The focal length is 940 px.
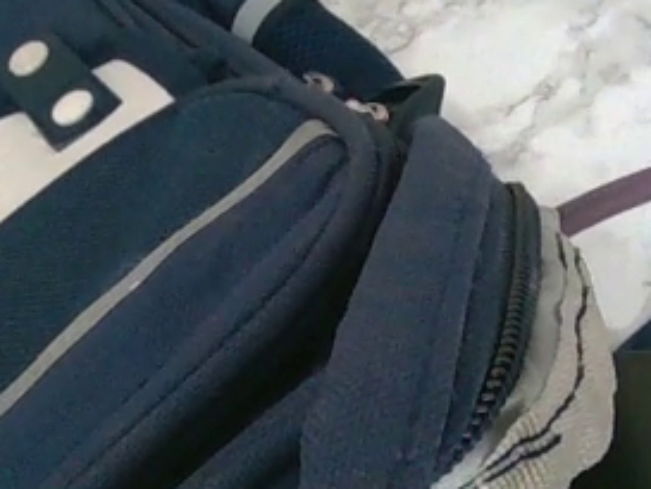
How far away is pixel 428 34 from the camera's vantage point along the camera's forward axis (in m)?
0.456

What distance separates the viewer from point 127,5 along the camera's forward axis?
1.148 feet

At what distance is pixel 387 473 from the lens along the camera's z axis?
8.0 cm

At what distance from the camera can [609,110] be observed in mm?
452

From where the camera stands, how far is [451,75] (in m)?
0.448

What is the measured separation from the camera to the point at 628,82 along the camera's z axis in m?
0.461

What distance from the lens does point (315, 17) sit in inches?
14.86

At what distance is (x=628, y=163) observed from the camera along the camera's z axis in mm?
442
